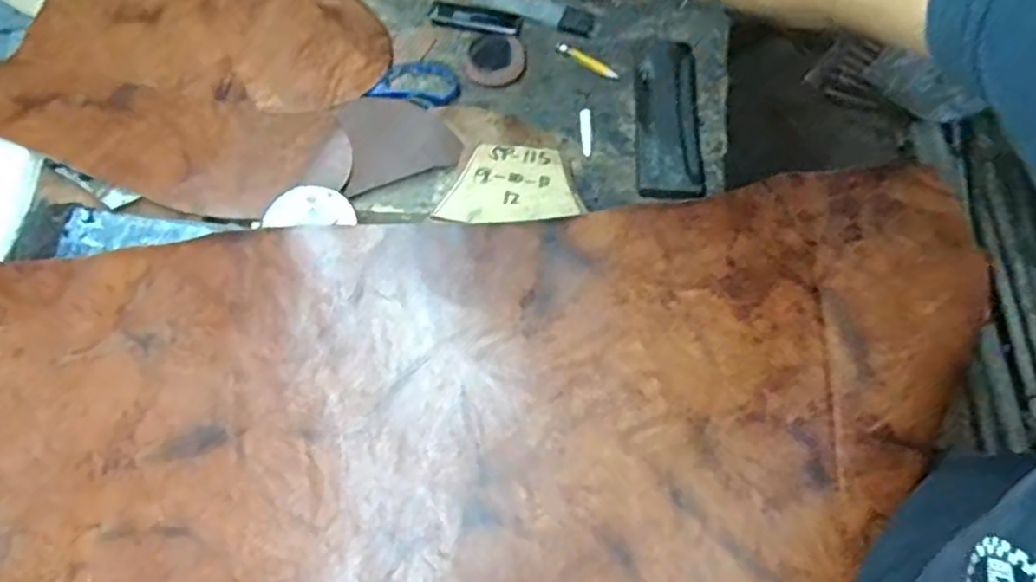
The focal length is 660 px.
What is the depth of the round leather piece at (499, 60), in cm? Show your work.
Opposite edges: (465, 60), (526, 60)
True size ≈ 5.5 cm
Size in pixels = 526 - 465 = 61 px
Distance = focal length * true size / size in pixels = 660 * 5.5 / 61 = 59.5 cm
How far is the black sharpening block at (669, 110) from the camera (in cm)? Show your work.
Opposite edges: (667, 40), (671, 199)
True size ≈ 13.7 cm
Size in pixels = sqrt((671 - 667)^2 + (199 - 40)^2) = 159 px
Distance = focal length * true size / size in pixels = 660 * 13.7 / 159 = 56.9 cm
